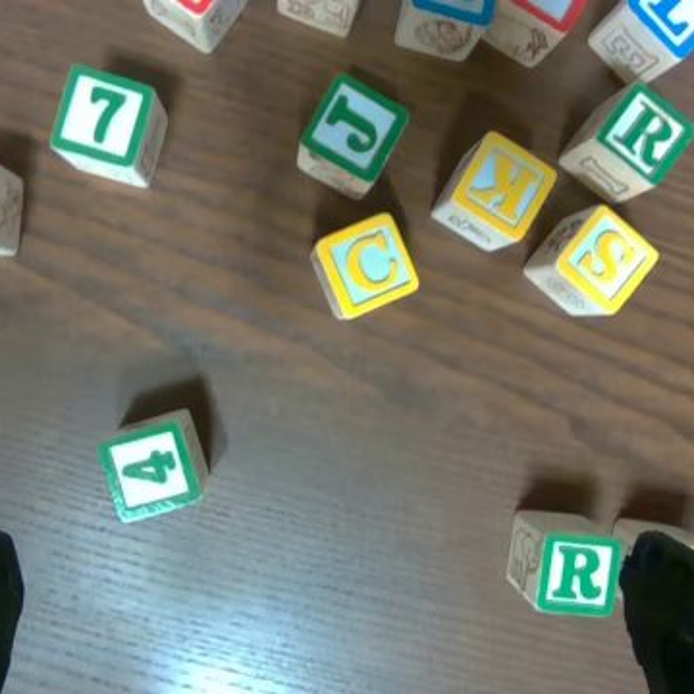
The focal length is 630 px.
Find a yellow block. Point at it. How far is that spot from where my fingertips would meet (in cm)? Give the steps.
Where the fingertips would meet: at (310, 569), depth: about 9.5 cm
Yellow block: at (365, 268), depth: about 22.2 cm
Forward = object depth - fingertip depth = 22.2 - 9.5 = 12.7 cm
Right of the fingertips: about 1.8 cm
Down from the fingertips: about -6.2 cm
Total distance = sqrt(forward^2 + right^2 + down^2) = sqrt(12.7^2 + 1.8^2 + (-6.2)^2) = 14.2 cm
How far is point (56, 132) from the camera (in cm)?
21.3
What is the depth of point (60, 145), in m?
0.21
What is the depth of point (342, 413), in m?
0.25
